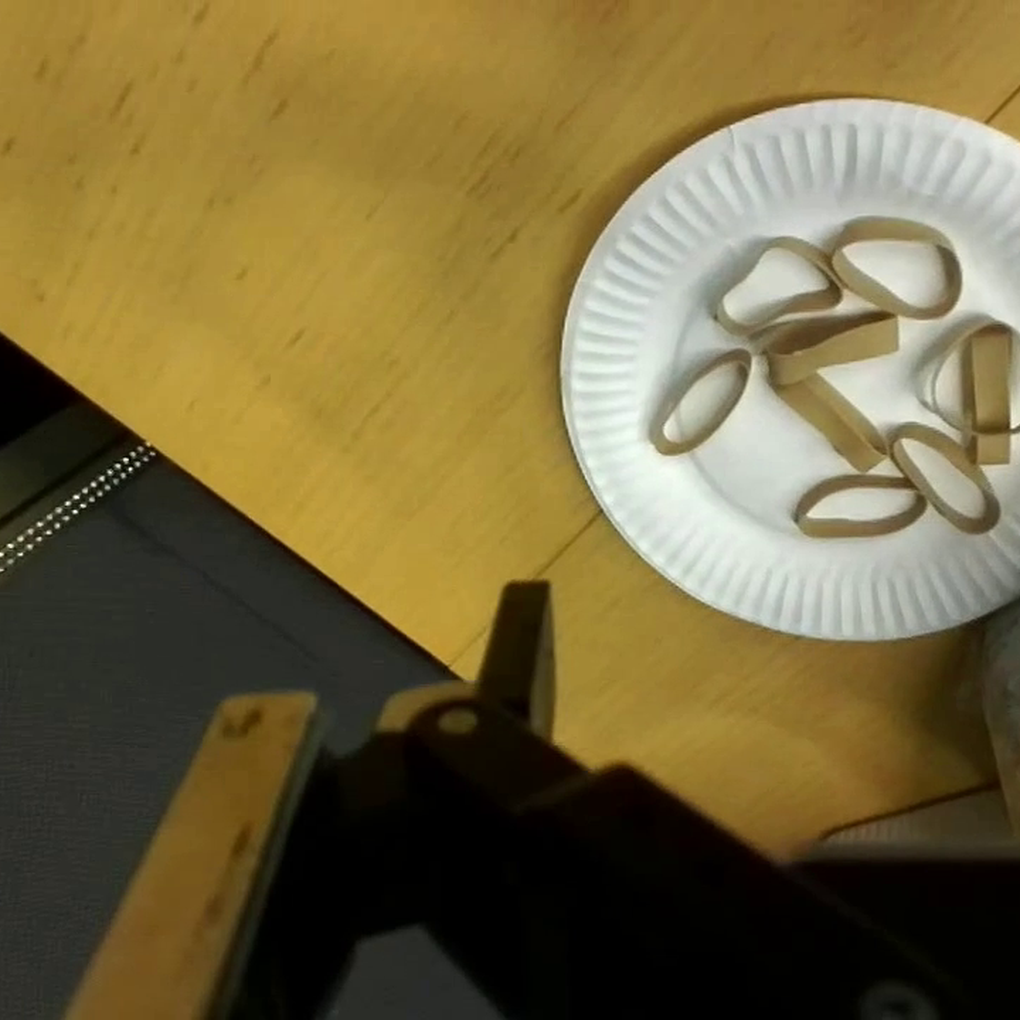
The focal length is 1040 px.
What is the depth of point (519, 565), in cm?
50.1
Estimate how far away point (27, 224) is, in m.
0.465
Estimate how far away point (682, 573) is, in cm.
47.2
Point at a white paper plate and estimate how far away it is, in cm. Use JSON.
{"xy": [816, 165], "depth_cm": 37.4}
